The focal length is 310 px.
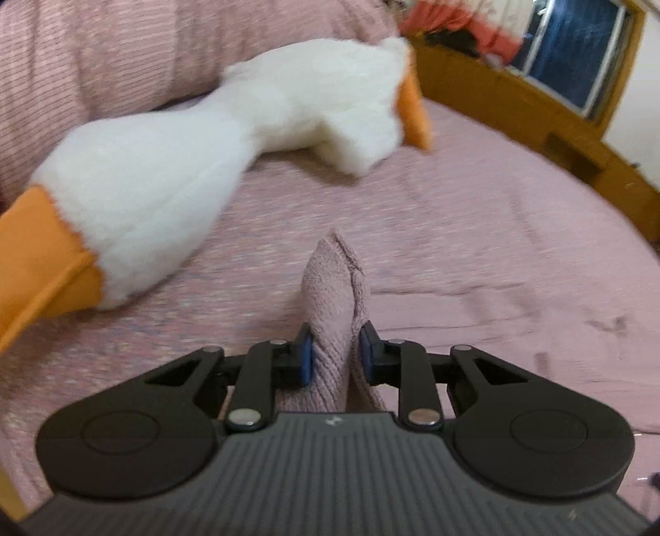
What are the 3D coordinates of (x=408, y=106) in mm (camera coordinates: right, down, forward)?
(171, -339, 633)

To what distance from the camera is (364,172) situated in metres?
0.435

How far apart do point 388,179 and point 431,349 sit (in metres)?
0.314

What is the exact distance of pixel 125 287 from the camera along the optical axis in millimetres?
165

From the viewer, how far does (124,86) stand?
0.251m

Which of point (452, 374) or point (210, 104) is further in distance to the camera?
point (210, 104)

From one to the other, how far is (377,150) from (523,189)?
0.491 metres

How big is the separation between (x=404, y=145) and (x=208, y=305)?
561 mm

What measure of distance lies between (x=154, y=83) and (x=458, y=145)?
2.569 ft

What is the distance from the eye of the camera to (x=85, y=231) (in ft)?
0.425

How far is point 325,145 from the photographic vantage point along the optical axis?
42.3cm

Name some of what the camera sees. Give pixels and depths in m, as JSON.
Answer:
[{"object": "pink sweater", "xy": [335, 289], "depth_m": 0.153}, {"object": "toy goose", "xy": [173, 165], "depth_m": 0.189}, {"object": "bed", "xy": [516, 248], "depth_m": 0.438}]

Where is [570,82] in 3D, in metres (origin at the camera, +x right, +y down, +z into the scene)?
(2.219, -1.618, 1.871)

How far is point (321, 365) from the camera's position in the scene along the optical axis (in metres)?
0.118

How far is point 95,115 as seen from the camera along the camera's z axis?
23.2cm

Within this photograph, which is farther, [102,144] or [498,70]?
[498,70]

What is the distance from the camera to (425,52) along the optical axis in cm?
182.5

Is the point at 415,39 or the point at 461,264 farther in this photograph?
the point at 415,39
